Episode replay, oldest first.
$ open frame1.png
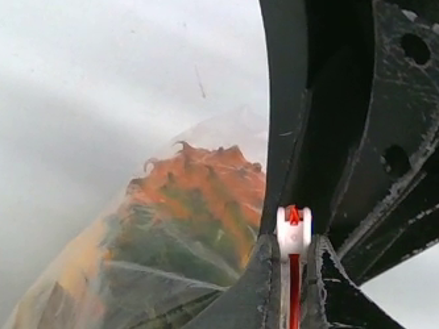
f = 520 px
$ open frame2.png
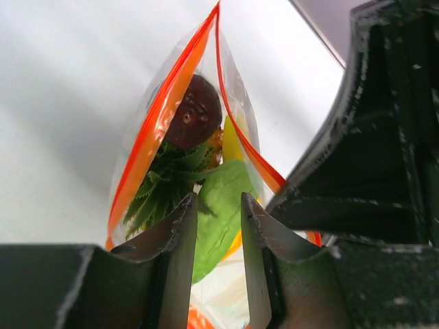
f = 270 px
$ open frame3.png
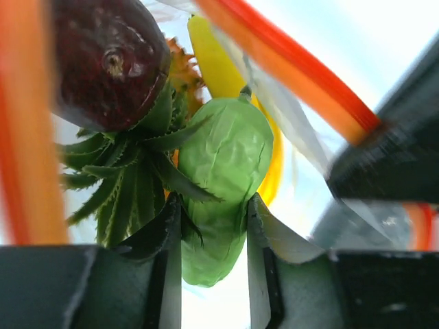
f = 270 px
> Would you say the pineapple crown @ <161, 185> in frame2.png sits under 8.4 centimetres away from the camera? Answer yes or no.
No.
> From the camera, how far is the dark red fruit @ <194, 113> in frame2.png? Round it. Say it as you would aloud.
Sixteen centimetres.
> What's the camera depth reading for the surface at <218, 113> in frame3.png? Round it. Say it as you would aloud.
Eleven centimetres.
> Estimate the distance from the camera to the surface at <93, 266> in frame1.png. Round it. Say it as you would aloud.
Thirty-five centimetres.
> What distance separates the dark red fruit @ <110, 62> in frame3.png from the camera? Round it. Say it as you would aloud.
Nine centimetres.
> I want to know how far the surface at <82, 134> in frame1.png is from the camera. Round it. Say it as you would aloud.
Forty-two centimetres.
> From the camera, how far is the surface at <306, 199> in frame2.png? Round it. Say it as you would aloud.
Thirteen centimetres.
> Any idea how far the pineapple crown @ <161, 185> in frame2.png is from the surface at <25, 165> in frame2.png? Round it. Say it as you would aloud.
Twenty-two centimetres.
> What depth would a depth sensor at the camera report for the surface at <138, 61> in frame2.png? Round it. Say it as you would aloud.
Thirty-eight centimetres.
